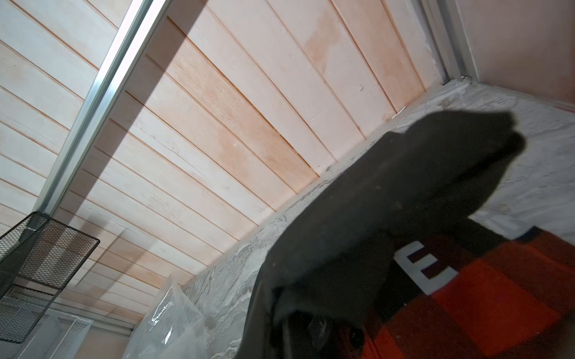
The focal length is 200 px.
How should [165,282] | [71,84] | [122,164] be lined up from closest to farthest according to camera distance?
[71,84] < [122,164] < [165,282]

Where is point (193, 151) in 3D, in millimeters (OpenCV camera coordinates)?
(-171, -50, 414)

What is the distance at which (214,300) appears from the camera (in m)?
0.48

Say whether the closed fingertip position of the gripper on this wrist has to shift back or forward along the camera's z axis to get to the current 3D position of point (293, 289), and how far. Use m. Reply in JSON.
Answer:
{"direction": "back", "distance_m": 0.019}

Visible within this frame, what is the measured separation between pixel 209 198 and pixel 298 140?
0.25m

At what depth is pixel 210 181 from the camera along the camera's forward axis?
0.46 metres

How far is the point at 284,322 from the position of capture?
0.07 metres

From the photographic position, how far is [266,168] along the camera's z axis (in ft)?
1.44

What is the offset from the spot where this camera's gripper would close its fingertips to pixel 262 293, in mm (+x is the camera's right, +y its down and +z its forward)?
(-6, -7, -14)

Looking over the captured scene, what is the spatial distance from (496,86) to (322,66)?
0.25 meters

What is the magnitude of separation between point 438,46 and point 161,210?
2.043ft

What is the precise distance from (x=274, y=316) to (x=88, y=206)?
23.68 inches

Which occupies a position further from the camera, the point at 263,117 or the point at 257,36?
the point at 263,117

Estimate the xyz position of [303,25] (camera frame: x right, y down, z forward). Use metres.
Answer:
(0.042, -0.216, 0.306)

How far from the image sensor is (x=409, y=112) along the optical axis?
36.4 cm

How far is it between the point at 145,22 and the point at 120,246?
1.736 ft

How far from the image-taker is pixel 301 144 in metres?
0.41

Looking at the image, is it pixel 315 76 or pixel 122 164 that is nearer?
pixel 315 76

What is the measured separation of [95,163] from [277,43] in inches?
16.76

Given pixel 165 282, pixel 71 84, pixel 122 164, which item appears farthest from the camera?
pixel 165 282

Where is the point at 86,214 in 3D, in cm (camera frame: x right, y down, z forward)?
(-45.9, 8.5, 48.8)

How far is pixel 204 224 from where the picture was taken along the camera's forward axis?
526mm

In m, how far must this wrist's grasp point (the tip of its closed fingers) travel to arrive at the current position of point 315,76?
0.33

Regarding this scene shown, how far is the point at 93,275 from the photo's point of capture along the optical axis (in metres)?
0.61

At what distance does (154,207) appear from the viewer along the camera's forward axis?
48.6 centimetres

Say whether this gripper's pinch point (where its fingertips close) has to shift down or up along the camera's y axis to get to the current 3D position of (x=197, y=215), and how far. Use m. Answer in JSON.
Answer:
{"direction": "down", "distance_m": 0.040}

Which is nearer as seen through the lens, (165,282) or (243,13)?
(243,13)
